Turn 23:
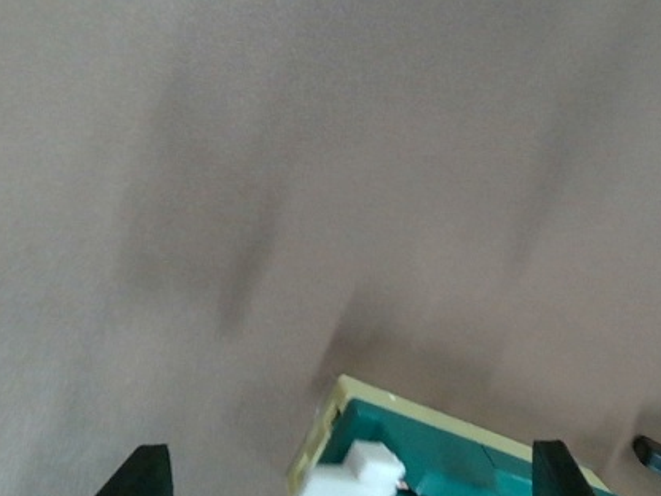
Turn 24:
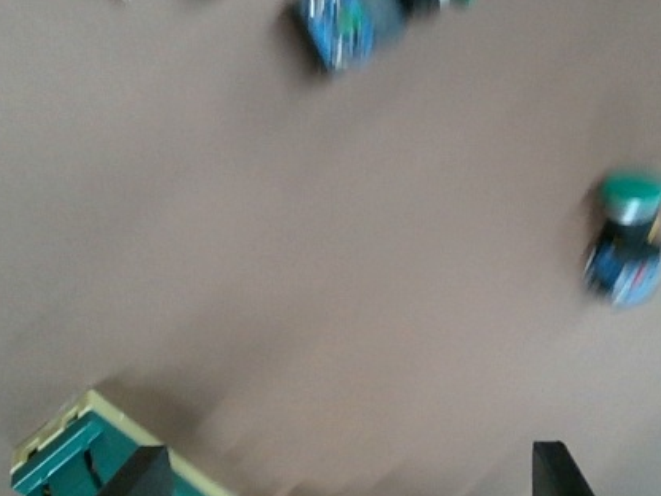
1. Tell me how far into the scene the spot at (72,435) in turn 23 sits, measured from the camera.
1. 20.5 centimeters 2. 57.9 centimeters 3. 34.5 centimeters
1
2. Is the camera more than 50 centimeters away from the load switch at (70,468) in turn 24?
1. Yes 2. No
2
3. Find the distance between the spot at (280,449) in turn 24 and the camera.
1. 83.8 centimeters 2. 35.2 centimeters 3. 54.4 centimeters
2
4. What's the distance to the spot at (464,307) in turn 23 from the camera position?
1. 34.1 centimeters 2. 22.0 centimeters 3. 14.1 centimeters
2
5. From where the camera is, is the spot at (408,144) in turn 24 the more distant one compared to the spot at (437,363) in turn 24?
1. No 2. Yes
1
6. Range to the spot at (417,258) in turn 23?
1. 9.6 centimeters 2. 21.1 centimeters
2
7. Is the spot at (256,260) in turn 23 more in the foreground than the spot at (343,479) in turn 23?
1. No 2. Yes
1
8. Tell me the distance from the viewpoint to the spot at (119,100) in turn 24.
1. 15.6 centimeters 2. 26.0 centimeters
2
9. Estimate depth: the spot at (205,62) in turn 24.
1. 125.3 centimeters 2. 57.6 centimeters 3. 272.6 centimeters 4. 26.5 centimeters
4
